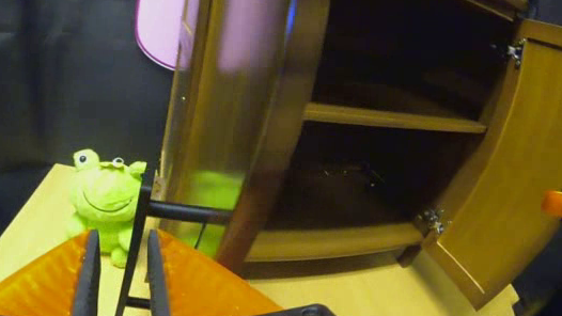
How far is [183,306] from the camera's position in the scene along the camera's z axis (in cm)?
9.3

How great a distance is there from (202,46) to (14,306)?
0.774 feet

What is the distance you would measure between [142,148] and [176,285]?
0.554 metres

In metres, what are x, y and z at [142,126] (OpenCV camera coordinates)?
(-0.251, -0.063, 0.584)

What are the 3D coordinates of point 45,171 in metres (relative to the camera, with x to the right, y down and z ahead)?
(-0.406, 0.045, 0.503)

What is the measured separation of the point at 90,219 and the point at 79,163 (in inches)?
3.18

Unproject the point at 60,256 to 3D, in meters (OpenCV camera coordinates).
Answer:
(-0.074, 0.046, 0.103)

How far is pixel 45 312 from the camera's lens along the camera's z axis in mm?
72

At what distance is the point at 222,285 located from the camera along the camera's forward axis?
0.356 feet

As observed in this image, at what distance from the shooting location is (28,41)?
0.377 meters

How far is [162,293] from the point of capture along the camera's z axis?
99 millimetres

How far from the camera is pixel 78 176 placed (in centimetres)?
35.1

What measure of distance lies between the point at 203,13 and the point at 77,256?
217 mm

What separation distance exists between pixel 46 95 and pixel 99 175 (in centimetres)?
24.4

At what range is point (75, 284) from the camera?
0.090 metres

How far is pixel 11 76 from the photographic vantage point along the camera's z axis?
376 mm

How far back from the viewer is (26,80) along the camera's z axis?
40.2cm
